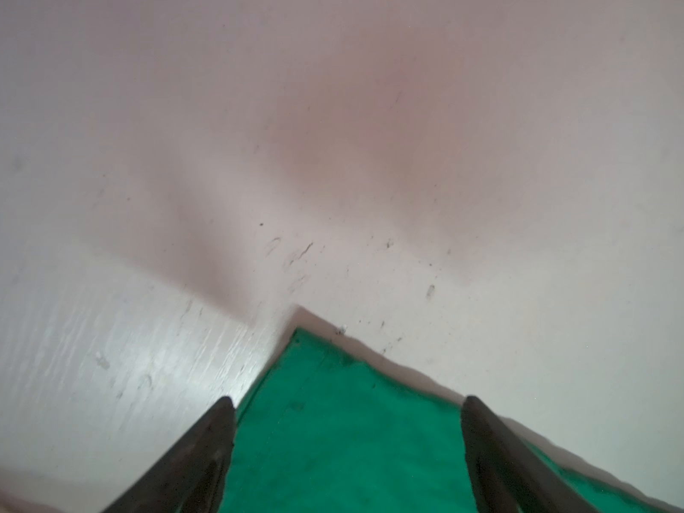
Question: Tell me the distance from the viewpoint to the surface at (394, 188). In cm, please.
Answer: Close to 11.2 cm.

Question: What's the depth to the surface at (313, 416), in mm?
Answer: 132 mm, roughly.

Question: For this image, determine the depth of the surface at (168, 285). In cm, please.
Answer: The camera is 10.7 cm from the surface at (168, 285).

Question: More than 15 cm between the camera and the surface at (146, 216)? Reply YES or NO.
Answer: NO

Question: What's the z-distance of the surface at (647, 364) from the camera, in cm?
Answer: Around 16.4 cm.

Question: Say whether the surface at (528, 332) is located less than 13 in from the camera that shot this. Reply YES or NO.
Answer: YES

